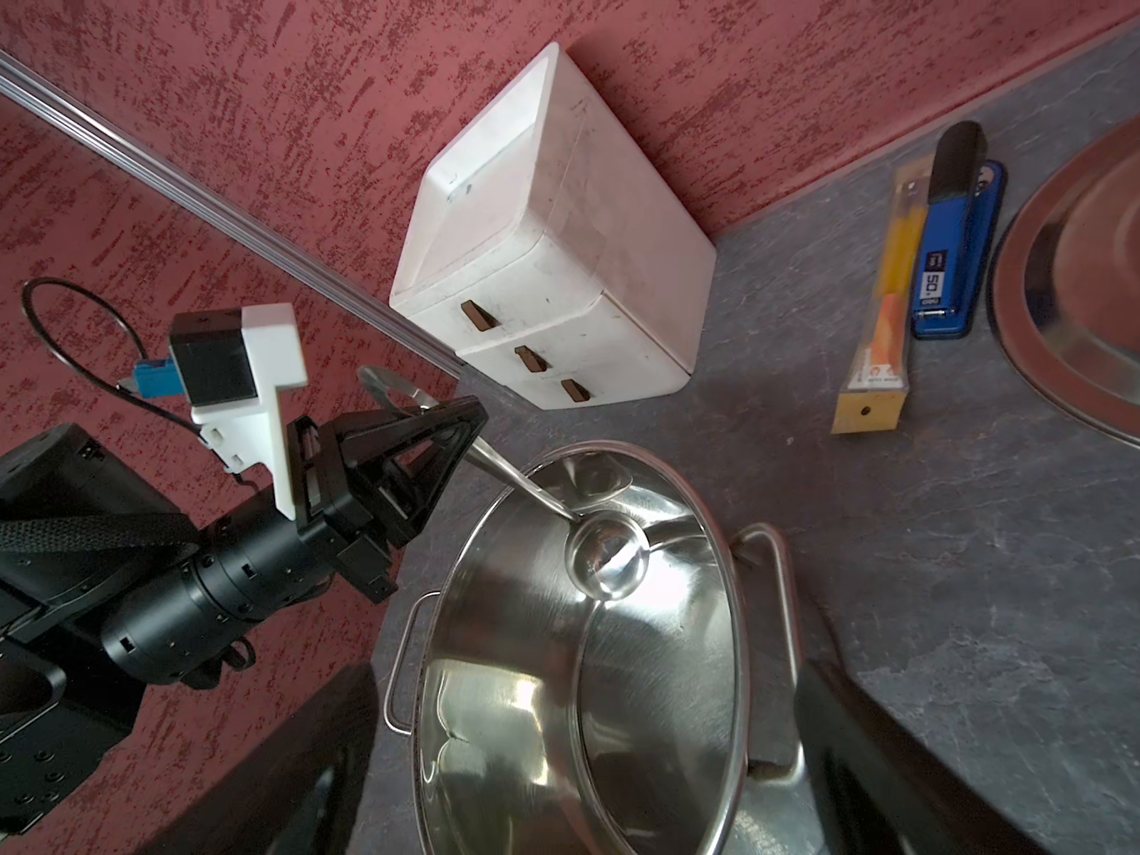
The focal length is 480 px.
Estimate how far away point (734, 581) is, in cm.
22.8
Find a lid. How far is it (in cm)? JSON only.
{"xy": [1131, 289], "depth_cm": 29.1}
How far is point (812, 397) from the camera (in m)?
0.424
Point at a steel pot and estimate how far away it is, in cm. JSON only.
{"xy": [580, 732], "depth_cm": 43.0}
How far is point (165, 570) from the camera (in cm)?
23.3
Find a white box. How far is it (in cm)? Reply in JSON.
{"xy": [551, 229], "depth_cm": 40.1}
